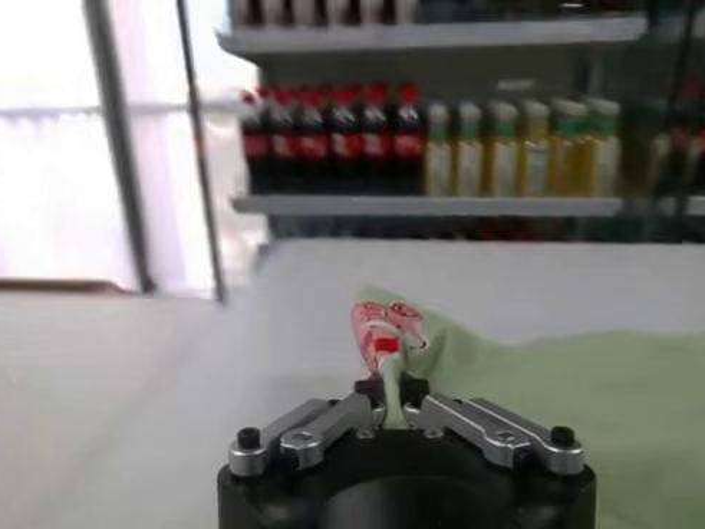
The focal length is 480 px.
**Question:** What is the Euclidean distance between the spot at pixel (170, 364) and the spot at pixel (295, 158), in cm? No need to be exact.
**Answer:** 83 cm.

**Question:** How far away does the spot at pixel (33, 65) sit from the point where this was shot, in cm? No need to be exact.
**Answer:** 183 cm.

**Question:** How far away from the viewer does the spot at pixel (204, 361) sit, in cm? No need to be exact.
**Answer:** 35 cm.

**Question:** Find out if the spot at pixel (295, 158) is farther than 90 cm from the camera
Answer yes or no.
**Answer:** Yes.

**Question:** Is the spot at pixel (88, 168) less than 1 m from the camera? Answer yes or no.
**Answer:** No.

